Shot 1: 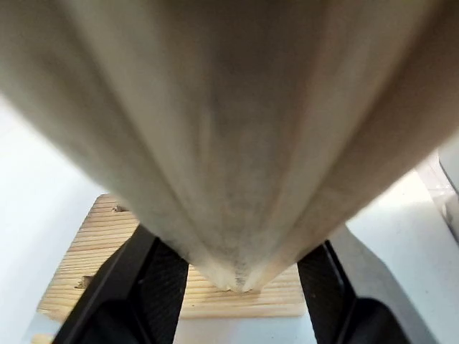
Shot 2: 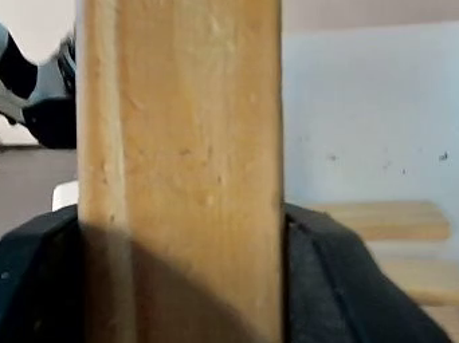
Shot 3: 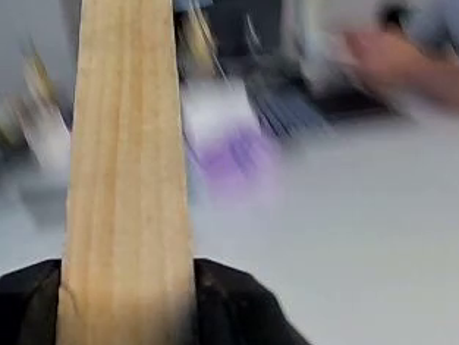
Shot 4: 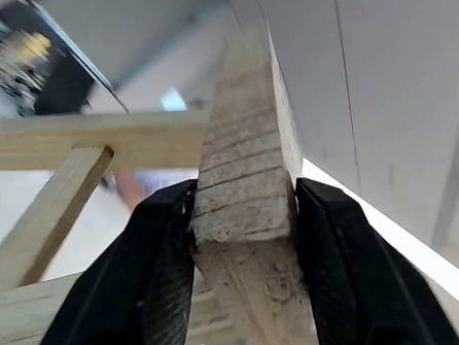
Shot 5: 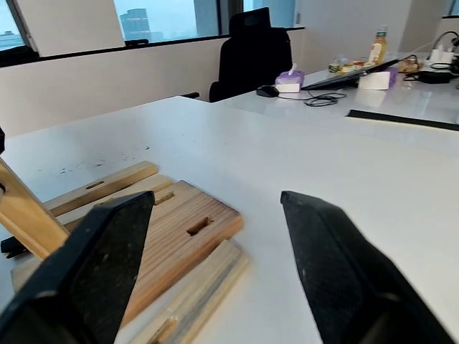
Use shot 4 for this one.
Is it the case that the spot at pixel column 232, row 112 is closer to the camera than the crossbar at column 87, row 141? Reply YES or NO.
YES

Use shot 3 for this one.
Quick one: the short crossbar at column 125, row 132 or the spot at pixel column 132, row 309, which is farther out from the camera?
the short crossbar at column 125, row 132

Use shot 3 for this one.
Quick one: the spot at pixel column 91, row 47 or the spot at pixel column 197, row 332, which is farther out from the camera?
the spot at pixel column 91, row 47

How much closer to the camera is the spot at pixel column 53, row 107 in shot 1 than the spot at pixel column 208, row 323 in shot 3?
38 millimetres

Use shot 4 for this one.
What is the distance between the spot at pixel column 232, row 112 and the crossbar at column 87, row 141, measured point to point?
approx. 114 millimetres

